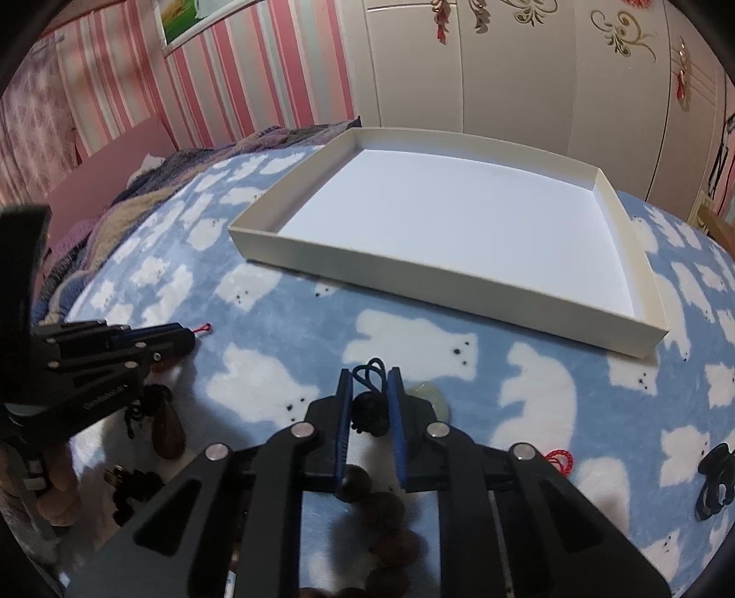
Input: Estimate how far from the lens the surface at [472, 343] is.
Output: The camera is 15.5 centimeters from the surface at [472, 343].
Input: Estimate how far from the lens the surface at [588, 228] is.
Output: The camera is 20.5 centimeters from the surface at [588, 228].
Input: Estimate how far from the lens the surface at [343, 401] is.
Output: The camera is 9.2 centimeters from the surface at [343, 401].
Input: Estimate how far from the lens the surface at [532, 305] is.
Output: The camera is 13.6 centimeters from the surface at [532, 305].
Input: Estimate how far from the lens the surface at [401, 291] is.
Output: The camera is 17.6 centimeters from the surface at [401, 291].
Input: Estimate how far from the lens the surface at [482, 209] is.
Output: The camera is 23.4 centimeters from the surface at [482, 209].
